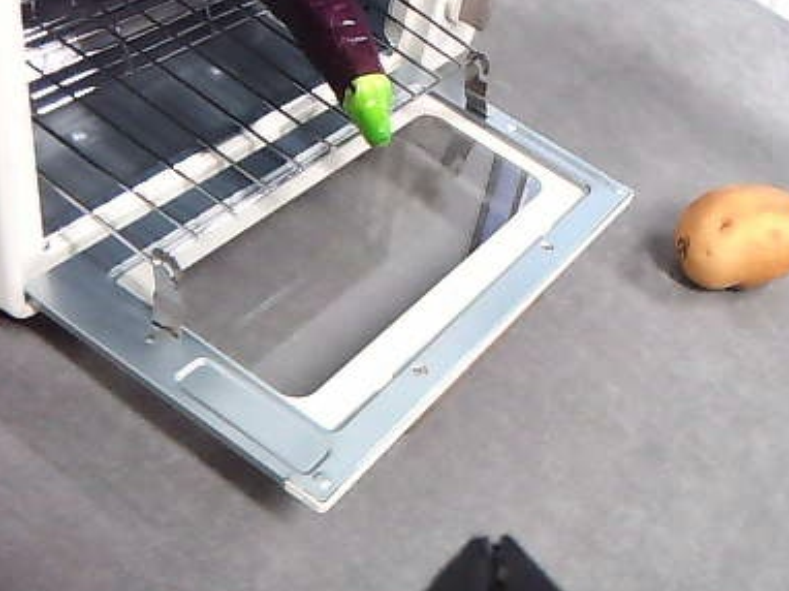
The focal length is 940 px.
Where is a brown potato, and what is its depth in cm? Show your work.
Position in the image: (748, 234)
Endpoints: (743, 184), (751, 287)
Size in pixels = √((751 - 743)² + (287 - 184)²) = 103 px
True size ≈ 6.3 cm
Depth = focal length × true size / size in pixels = 940 × 6.3 / 103 = 57.5 cm
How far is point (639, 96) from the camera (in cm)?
70.9
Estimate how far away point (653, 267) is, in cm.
59.0
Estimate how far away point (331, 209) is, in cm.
54.2
